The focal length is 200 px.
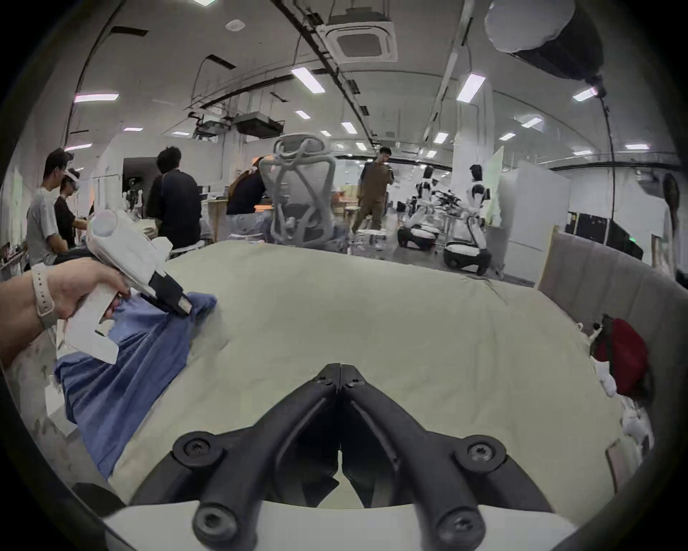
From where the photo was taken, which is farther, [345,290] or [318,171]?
[318,171]

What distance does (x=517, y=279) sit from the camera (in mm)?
2306

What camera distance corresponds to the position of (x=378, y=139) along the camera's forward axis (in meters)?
6.577

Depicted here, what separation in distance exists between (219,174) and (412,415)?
27.422 feet

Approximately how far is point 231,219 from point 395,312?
153.4 centimetres

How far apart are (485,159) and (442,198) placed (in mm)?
3210

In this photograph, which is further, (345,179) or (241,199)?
(345,179)

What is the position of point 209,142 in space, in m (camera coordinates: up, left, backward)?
(4.719, 4.765, -5.202)

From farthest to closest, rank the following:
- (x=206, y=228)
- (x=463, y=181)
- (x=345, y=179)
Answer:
(x=345, y=179) → (x=463, y=181) → (x=206, y=228)

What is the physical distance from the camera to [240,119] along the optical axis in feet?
15.083

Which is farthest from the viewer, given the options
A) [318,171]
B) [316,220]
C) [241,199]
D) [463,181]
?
[463,181]

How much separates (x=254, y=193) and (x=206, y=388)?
1.606 m

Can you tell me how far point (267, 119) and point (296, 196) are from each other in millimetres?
6203

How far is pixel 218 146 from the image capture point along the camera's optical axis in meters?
5.551

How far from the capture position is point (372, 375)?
0.337 meters

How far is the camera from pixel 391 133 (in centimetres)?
629.0

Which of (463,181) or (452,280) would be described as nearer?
(452,280)

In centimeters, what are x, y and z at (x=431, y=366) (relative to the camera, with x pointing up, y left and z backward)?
(-18.1, -17.6, -35.9)

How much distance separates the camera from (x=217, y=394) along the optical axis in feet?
0.827

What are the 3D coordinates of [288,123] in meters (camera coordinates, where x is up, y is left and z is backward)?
(5.516, 2.004, -5.892)

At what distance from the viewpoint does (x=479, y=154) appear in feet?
13.312

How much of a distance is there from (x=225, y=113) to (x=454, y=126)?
743.1 cm

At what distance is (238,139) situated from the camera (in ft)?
18.779
